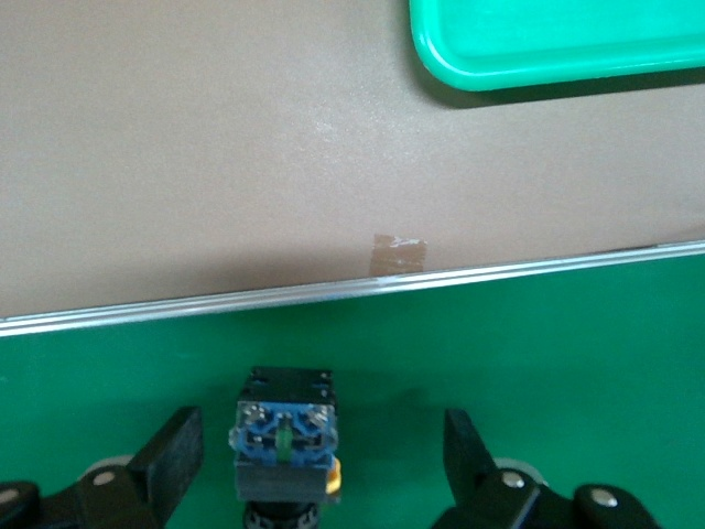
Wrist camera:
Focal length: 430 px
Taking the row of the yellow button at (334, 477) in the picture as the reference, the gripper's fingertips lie above it.
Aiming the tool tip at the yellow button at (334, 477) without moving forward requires 4 mm right and 8 mm down.
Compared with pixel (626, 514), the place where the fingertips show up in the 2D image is higher.
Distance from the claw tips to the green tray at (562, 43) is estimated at 219 mm.
